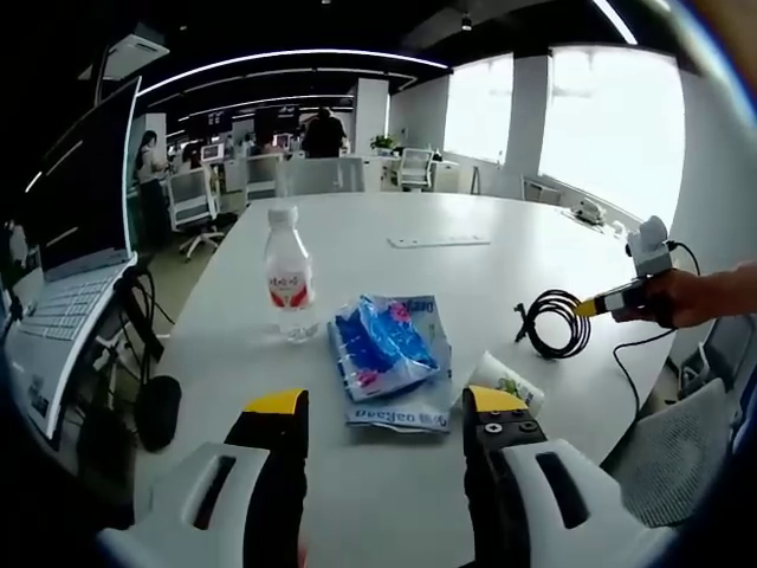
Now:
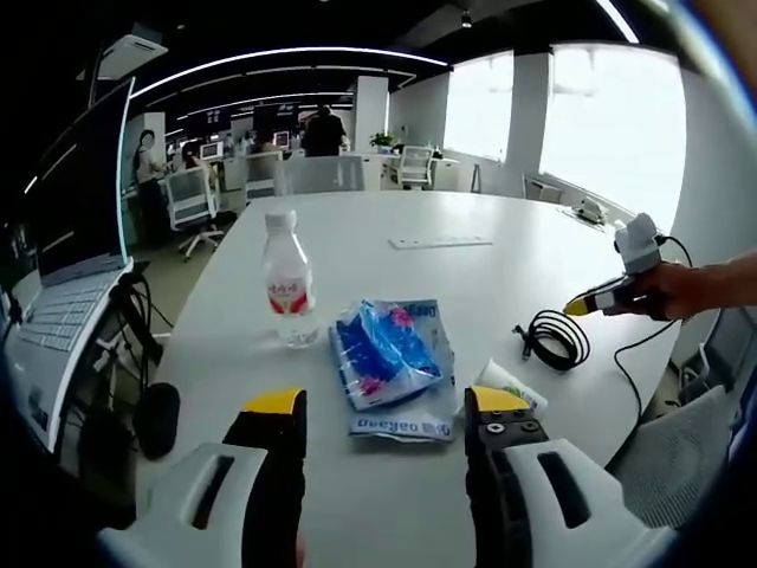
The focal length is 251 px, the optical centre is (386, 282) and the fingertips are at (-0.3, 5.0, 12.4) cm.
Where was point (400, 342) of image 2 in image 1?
[398, 336]
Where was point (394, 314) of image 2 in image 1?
[392, 309]
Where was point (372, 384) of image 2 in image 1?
[370, 376]
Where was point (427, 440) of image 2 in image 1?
[424, 431]
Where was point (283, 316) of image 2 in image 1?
[283, 310]
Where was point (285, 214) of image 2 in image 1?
[287, 210]
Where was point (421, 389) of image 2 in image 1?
[418, 381]
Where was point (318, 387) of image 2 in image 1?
[318, 380]
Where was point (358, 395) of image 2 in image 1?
[356, 387]
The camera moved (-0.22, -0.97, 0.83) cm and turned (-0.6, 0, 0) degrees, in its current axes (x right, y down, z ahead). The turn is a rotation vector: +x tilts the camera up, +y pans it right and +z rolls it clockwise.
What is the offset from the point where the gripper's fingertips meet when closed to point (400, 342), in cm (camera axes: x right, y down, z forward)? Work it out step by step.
Match in image 1: (398, 336)
Lens distortion: small
With the camera's turn undone = (398, 336) rotated by (0.6, 0, 0) degrees = (398, 333)
Shift in y = 333 - 342 = -9 px, too small to triangulate
Depth ≈ 30.7 cm
Right of the camera ≈ 1.8 cm
Down from the camera ≈ 7.5 cm
Offset = (right, down, depth) - fingertips = (1.8, 7.5, 30.7) - (-0.3, 5.0, 12.4) = (2.1, 2.5, 18.3) cm
Between the fingers? no
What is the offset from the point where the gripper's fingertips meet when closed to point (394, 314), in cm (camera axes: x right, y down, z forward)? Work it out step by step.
Match in image 1: (392, 309)
Lens distortion: small
With the camera's turn undone = (392, 309) rotated by (0.6, 0, 0) degrees = (392, 306)
Shift in y = 306 - 314 = -8 px, too small to triangulate
Depth ≈ 34.1 cm
Right of the camera = (x - centre x) · depth / focal length = (394 - 386) · 34.1 / 251 = 1.1 cm
Down from the camera = (y - centre y) · depth / focal length = (314 - 282) · 34.1 / 251 = 4.3 cm
Offset = (right, down, depth) - fingertips = (1.1, 4.3, 34.1) - (-0.3, 5.0, 12.4) = (1.4, -0.7, 21.7) cm
Between the fingers? no
